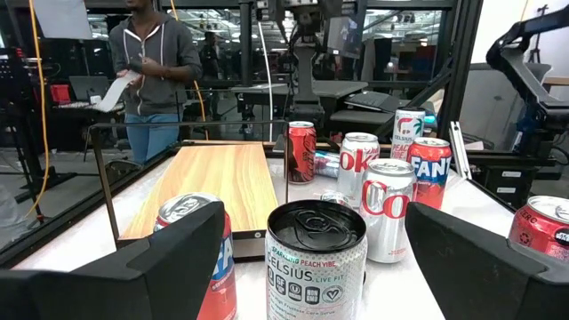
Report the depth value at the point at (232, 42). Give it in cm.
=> 328.3
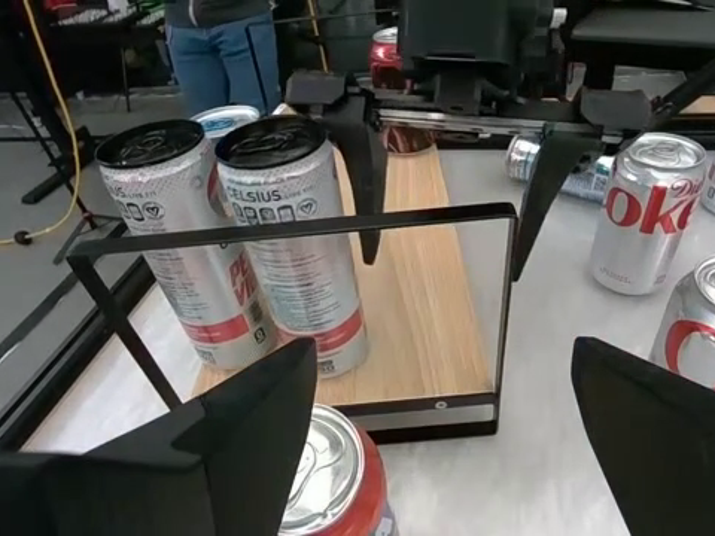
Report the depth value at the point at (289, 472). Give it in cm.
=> 8.9
